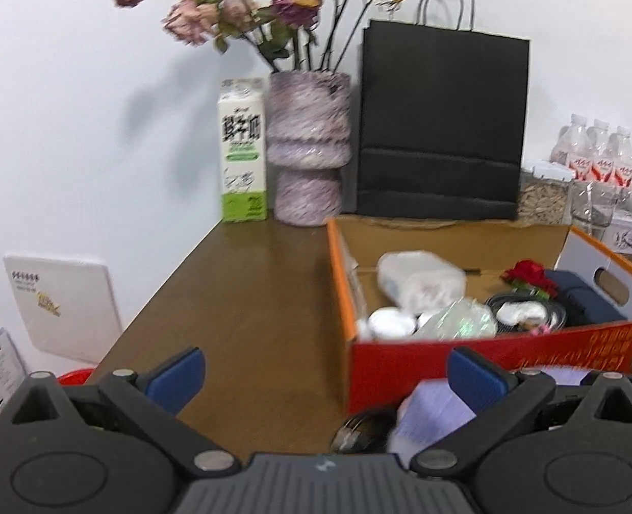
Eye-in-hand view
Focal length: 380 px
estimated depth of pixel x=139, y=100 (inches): 26.0
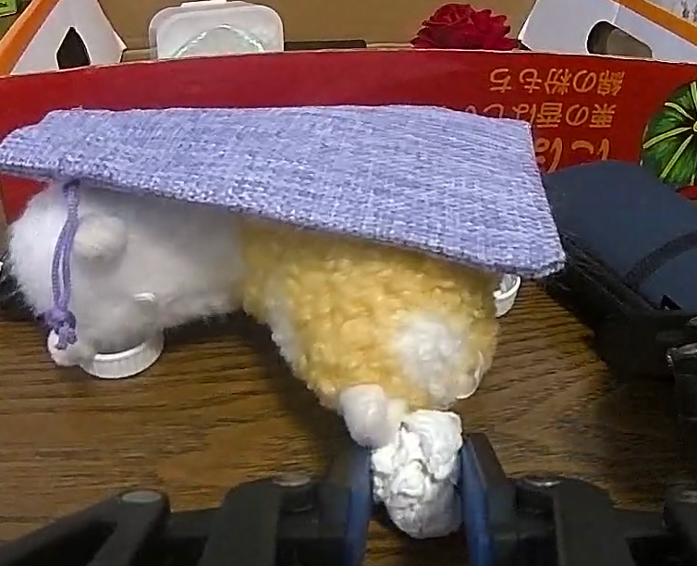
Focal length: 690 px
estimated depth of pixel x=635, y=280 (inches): 8.0
